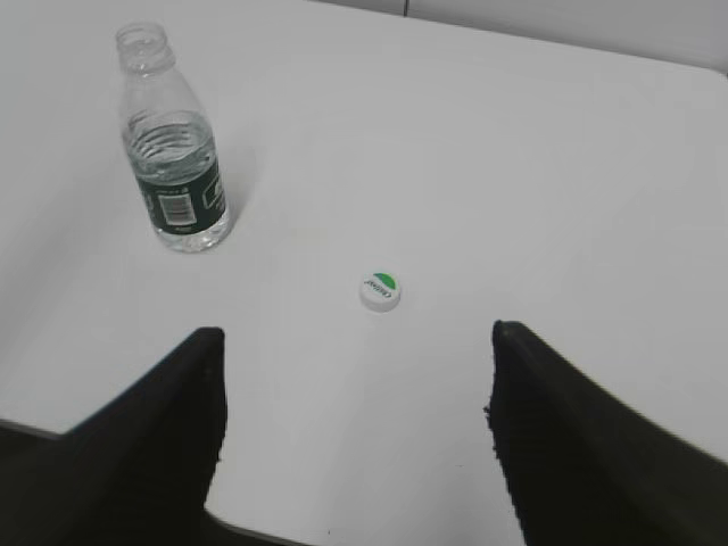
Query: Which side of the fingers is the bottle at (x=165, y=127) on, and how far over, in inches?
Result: Left: 4.7 inches.
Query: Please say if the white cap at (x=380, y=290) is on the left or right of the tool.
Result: Right.
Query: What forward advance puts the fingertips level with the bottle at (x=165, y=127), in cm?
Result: 26.2 centimeters.
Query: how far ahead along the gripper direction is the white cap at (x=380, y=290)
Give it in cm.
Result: 26.3 centimeters.
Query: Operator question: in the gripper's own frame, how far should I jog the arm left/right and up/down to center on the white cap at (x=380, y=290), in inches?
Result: Right: 0.7 inches; down: 4.9 inches.
